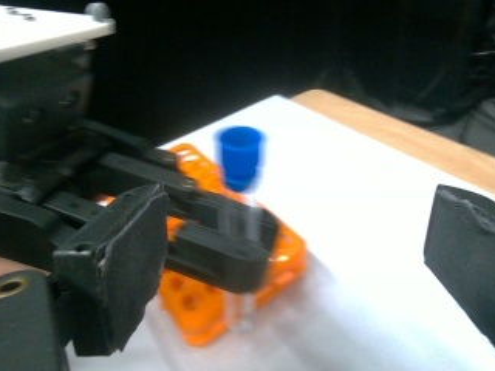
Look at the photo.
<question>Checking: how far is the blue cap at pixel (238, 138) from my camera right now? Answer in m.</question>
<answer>It's roughly 0.117 metres from the lens.</answer>
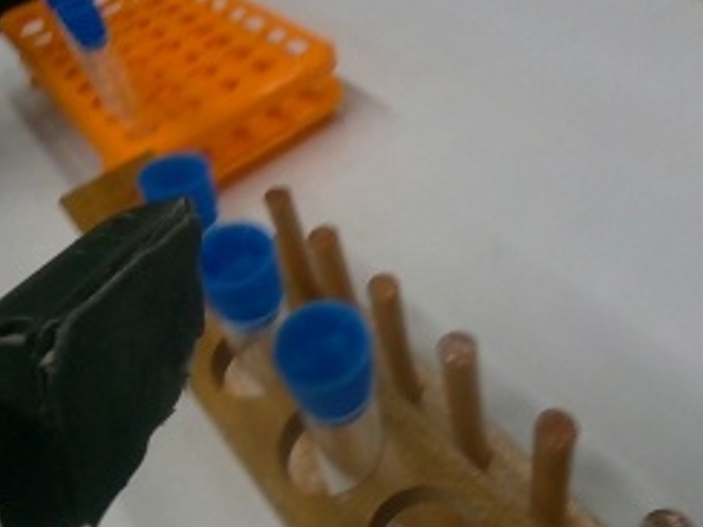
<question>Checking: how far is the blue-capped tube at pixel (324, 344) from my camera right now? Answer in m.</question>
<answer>It's roughly 0.105 metres from the lens.</answer>
